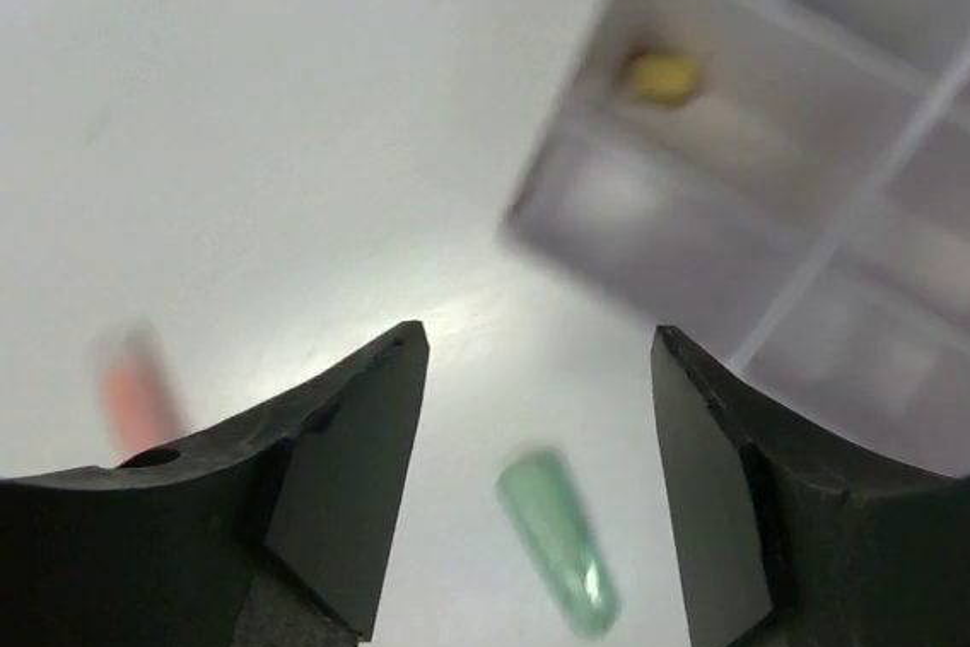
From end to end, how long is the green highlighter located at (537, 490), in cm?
about 8.7 centimeters
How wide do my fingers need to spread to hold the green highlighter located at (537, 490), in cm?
about 2.8 centimeters
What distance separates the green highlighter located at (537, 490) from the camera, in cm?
about 29.3 centimeters
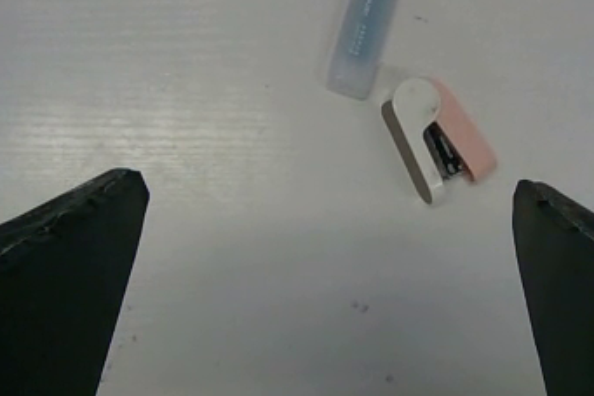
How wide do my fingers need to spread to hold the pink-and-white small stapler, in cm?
about 4.1 centimeters
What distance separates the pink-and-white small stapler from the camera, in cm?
about 35.4 centimeters
